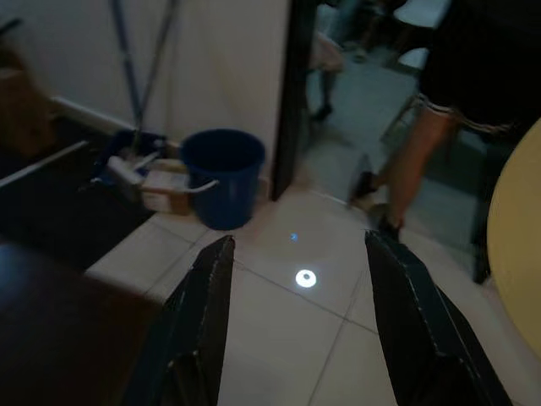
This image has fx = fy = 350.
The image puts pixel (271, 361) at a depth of 85 cm.
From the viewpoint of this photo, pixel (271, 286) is 100 cm away.
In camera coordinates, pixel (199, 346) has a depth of 7 cm.
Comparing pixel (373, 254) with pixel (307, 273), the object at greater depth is pixel (307, 273).
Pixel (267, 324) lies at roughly 91 cm from the camera.
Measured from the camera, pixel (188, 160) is 105 cm away.
